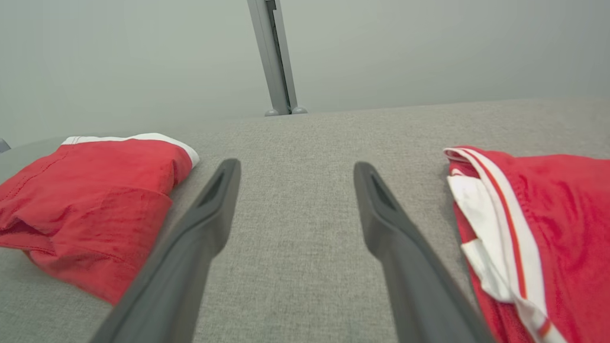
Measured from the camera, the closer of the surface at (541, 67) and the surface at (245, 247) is the surface at (245, 247).
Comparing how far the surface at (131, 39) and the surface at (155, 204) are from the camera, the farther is the surface at (131, 39).
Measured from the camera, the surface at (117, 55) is sixty-eight centimetres away.
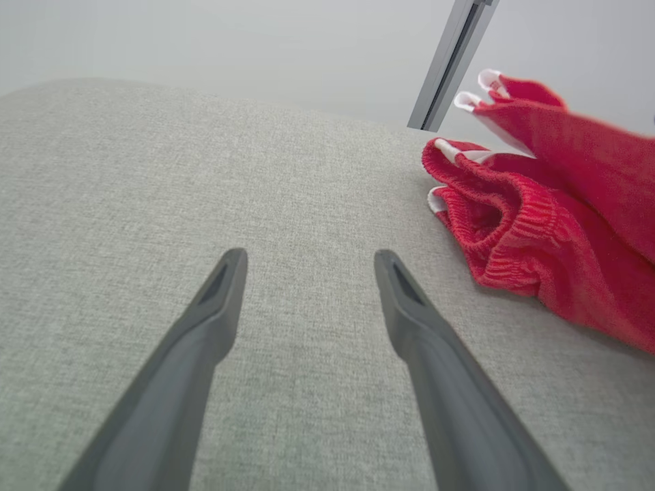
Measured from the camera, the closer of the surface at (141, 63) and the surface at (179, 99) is the surface at (179, 99).
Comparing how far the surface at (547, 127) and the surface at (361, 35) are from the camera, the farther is the surface at (361, 35).
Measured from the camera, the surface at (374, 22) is fifty-three centimetres away.
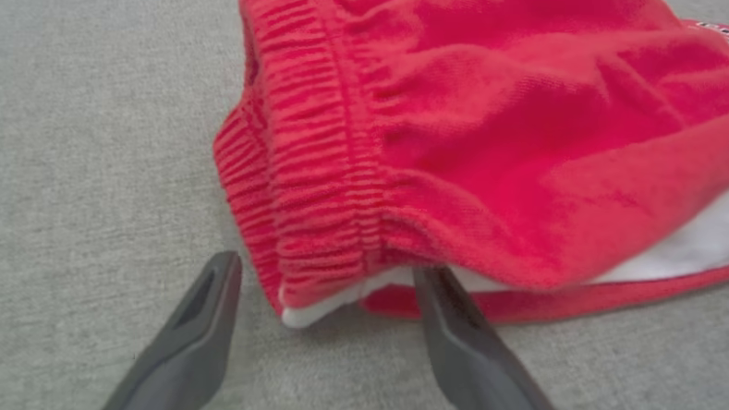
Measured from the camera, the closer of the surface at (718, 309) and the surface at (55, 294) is the surface at (55, 294).
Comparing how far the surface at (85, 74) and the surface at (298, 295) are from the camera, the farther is the surface at (85, 74).
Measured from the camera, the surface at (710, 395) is eleven centimetres away.
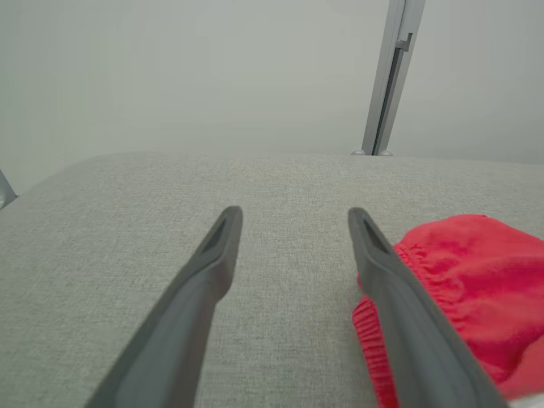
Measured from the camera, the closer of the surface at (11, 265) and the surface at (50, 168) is the surface at (11, 265).
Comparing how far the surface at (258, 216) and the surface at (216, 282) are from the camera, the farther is the surface at (258, 216).
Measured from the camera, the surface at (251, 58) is fifty-seven centimetres away.
